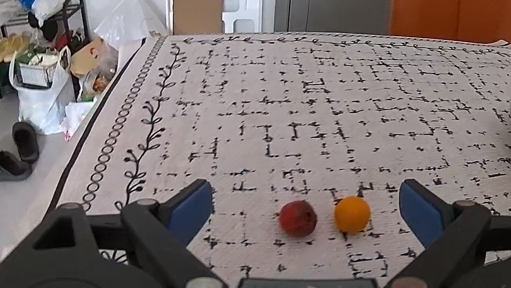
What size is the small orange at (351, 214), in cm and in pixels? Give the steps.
Physical size ≈ 2.4 cm
Opposite edges: (334, 214), (370, 214)
Apparent size = 370 - 334 = 36 px
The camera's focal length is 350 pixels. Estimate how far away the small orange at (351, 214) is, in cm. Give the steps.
Depth = focal length * physical size / apparent size = 350 * 2.4 / 36 = 23.3 cm
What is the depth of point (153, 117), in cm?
30.6
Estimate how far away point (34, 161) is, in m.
1.14
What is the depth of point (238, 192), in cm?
23.9
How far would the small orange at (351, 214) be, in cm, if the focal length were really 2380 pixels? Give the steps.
Depth = focal length * physical size / apparent size = 2380 * 2.4 / 36 = 158.7 cm
